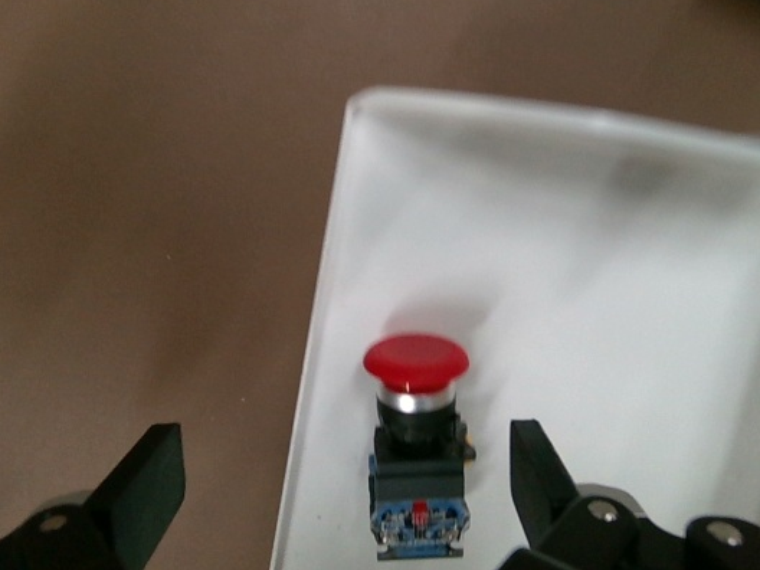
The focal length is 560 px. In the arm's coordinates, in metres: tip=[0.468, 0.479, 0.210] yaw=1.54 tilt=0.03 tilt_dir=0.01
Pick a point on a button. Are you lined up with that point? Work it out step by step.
Button: pixel (416, 444)
Spot straight below the gripper: (355, 350)
Gap right in the picture ≈ 0.023 m
Gap up in the picture ≈ -0.033 m
Picture right, in the arm's axes = (cos(yaw), sin(yaw)) = (cos(1.54), sin(1.54)) = (0.031, 1.000)
Picture up, in the arm's axes = (-sin(yaw), cos(yaw)) = (-1.000, 0.031)
Move = gap right × picture right + gap up × picture up = 0.023 × (0.031, 1.000) + (-0.033) × (-1.000, 0.031) = (0.034, 0.022) m
Goal = tip + move = (0.468, 0.479) + (0.034, 0.022) = (0.502, 0.501) m
Distance to move = √(0.034² + 0.022²) = 0.040 m
Lined up (within 0.02 m)? 0.040 ≥ 0.02, so no
